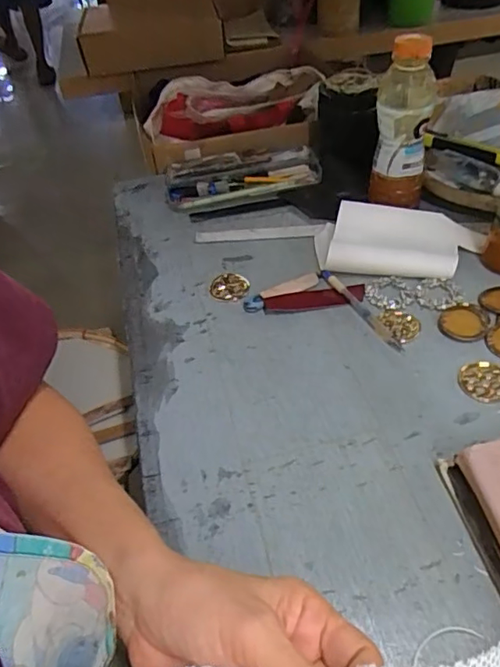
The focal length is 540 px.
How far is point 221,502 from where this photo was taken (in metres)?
0.436

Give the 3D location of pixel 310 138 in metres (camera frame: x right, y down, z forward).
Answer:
(0.093, -0.301, 0.825)

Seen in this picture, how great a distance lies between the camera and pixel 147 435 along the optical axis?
49.0 centimetres

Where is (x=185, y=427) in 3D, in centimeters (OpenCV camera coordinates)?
(-5.9, 8.6, 49.2)

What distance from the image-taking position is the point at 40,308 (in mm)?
394

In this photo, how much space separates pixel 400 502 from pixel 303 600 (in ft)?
0.582

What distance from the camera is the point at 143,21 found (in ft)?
3.635

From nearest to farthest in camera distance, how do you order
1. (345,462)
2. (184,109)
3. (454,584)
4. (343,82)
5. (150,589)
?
(150,589), (454,584), (345,462), (343,82), (184,109)

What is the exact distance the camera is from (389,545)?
398mm

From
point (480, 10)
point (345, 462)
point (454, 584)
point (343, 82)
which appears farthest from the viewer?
point (480, 10)

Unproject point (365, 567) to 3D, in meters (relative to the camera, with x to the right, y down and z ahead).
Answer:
(0.084, 0.170, 0.388)

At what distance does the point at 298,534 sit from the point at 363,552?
0.163 feet

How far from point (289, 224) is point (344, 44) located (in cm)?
57.7

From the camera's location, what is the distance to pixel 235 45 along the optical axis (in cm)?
114.9

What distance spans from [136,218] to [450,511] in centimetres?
54.8

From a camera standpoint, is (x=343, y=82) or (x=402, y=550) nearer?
(x=402, y=550)

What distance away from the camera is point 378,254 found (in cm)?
60.2

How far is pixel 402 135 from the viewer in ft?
1.997

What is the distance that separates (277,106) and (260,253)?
0.335 meters

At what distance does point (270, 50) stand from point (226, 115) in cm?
33.5

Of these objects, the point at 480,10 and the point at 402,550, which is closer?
the point at 402,550

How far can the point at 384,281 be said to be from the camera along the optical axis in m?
0.598
